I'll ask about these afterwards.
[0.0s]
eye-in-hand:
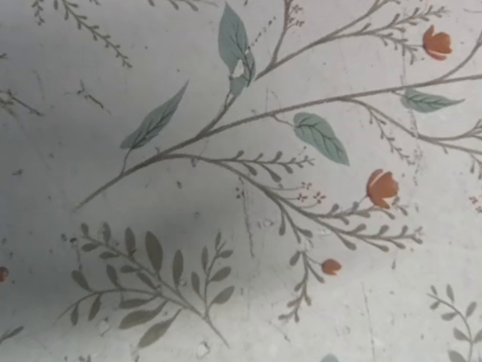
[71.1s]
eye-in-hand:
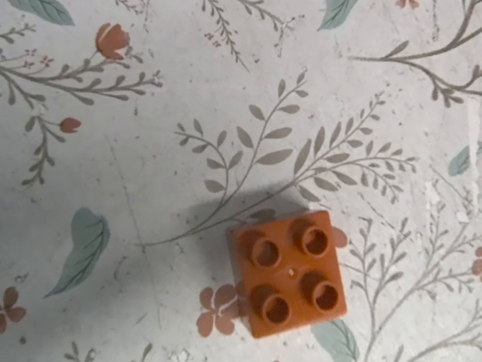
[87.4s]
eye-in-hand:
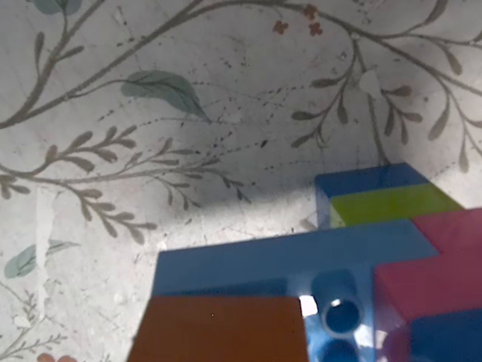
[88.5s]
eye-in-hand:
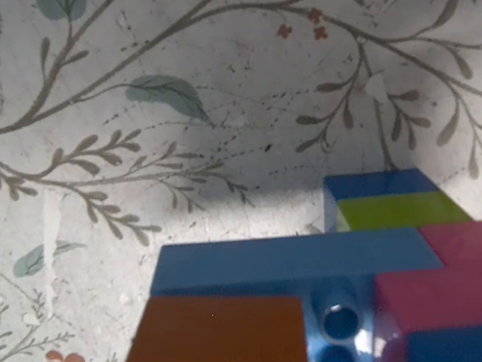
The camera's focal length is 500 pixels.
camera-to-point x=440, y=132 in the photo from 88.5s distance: 6.2 in.
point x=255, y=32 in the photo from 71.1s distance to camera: 7.1 in.
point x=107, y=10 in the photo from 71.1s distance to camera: 6.7 in.
